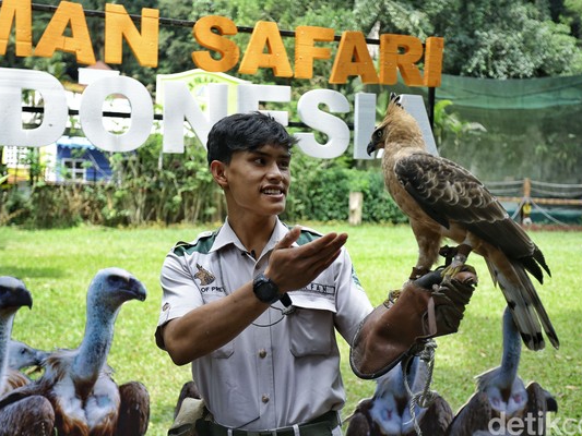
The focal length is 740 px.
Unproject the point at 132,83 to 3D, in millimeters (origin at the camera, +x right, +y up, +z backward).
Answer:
(-607, 517, -2837)

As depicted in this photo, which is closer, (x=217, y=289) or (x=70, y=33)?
(x=217, y=289)

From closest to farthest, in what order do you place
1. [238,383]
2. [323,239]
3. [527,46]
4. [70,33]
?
[323,239]
[238,383]
[70,33]
[527,46]

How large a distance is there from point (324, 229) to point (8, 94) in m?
1.40

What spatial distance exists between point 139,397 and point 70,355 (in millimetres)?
312

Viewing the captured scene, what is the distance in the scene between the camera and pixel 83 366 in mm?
2849

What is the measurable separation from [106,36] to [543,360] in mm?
2206

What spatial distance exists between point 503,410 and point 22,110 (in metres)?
2.25

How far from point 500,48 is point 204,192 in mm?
1466

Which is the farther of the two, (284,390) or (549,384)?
(549,384)

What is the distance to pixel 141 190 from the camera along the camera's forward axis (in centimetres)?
320

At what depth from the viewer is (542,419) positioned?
306 centimetres

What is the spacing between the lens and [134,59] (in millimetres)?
2880

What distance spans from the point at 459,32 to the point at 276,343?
2046 millimetres

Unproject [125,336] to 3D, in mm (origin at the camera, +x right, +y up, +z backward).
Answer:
(-663, -473, -2955)

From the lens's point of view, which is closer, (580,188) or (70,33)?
(70,33)

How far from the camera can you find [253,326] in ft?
5.75

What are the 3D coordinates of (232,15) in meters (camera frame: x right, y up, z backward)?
(-0.24, 0.82, -2.99)

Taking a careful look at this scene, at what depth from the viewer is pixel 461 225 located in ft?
7.01

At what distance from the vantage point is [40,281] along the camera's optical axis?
9.65 ft

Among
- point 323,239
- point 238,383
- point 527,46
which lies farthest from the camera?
point 527,46

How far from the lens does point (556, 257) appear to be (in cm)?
329

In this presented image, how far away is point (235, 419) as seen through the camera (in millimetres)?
1693
